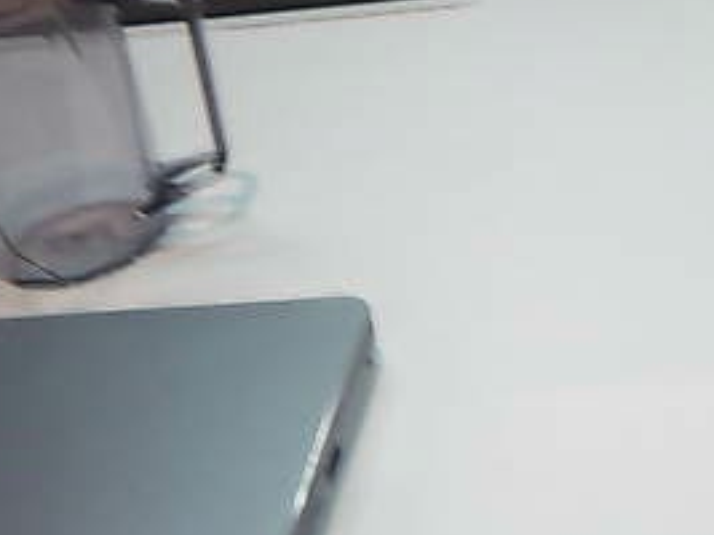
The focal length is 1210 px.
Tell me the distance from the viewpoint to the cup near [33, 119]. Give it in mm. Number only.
444
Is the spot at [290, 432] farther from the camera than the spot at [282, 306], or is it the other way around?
spot at [282, 306]
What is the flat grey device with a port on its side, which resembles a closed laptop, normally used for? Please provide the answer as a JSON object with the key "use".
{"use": "computing tasks such as writing, browsing the internet and running software"}
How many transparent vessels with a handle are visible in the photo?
Only one
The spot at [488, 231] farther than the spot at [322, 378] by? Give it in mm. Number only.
88
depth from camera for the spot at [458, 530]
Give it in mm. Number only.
315
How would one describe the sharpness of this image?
Blurry and lacking fine detail
